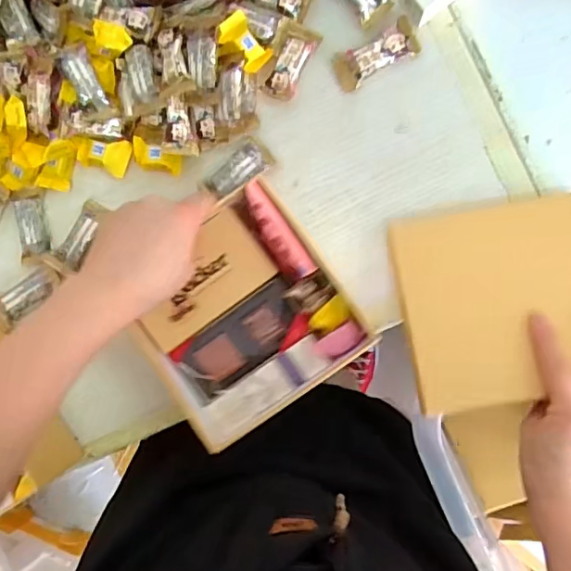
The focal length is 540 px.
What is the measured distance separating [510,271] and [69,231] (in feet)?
1.367

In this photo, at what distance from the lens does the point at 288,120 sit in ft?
1.670

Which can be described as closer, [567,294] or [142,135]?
[567,294]

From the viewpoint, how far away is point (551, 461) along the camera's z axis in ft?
1.301

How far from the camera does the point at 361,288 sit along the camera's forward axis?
1.666 ft

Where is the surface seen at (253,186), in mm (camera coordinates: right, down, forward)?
(-25, -79, 426)

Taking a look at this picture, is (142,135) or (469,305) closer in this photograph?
(469,305)

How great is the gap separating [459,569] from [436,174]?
34.9 centimetres

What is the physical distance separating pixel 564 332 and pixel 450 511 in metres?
0.202

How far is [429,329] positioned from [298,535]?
7.57 inches

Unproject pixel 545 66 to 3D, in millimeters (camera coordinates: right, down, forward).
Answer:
(236, -199, 487)

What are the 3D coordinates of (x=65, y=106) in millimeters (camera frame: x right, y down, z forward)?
(-206, -168, 501)

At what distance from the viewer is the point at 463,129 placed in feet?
1.640

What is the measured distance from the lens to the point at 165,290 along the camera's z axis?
377 mm

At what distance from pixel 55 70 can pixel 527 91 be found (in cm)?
43.5

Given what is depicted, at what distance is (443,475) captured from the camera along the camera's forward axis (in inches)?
20.08

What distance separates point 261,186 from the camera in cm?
42.7

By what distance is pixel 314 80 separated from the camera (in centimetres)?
50.5

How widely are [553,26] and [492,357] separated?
30.3 centimetres

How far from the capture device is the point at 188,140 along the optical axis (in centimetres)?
50.7

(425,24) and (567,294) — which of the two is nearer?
(567,294)
